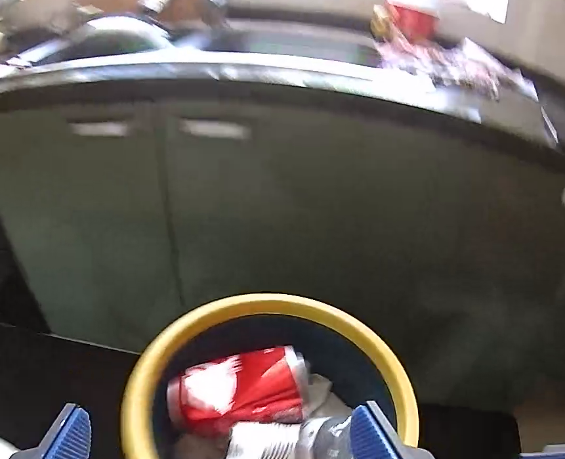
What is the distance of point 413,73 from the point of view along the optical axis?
24.91 inches

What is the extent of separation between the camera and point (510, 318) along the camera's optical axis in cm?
72.1

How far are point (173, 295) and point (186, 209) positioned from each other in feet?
0.754

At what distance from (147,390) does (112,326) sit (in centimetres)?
70.8

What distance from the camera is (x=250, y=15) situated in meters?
0.955

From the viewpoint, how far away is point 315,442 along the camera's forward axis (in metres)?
0.286

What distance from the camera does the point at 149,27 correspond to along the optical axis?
2.430 feet

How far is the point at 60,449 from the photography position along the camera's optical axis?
0.254ft

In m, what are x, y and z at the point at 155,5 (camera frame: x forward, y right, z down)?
(0.797, -0.260, -0.529)

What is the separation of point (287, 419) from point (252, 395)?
0.035 meters

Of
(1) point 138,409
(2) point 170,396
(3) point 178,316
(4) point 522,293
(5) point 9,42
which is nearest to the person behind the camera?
(1) point 138,409

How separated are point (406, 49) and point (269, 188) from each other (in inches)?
16.28

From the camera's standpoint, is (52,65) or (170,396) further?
(52,65)

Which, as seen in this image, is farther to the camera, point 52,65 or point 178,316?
point 178,316

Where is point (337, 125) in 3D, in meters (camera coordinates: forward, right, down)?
(0.553, 0.079, -0.147)

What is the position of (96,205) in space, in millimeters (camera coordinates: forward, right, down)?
(682, -333, -54)

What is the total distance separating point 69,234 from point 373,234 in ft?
1.893

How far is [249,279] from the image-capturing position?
75.5 cm

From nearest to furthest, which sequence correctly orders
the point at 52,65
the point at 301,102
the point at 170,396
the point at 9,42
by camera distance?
the point at 170,396 < the point at 301,102 < the point at 52,65 < the point at 9,42

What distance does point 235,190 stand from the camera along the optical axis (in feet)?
2.091

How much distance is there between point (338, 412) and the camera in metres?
0.370

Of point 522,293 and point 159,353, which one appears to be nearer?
point 159,353

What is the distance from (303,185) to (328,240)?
112mm
